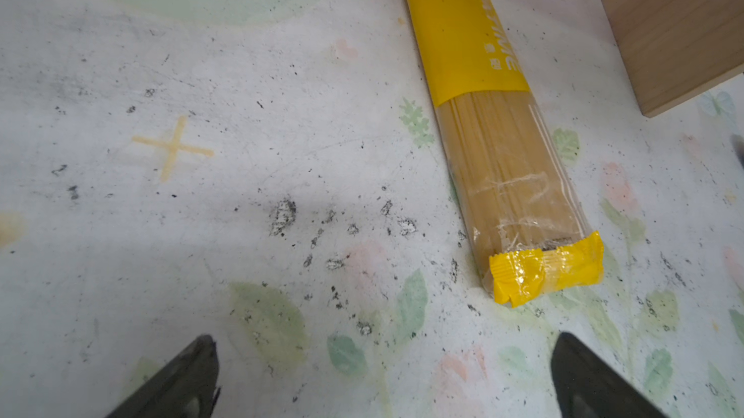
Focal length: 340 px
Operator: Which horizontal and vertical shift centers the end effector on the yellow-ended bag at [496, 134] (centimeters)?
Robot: I'd say 7 centimeters right and 1 centimeter up.
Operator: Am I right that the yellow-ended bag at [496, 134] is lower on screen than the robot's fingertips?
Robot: No.
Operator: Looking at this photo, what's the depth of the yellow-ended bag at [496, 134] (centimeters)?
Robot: Roughly 22 centimeters.
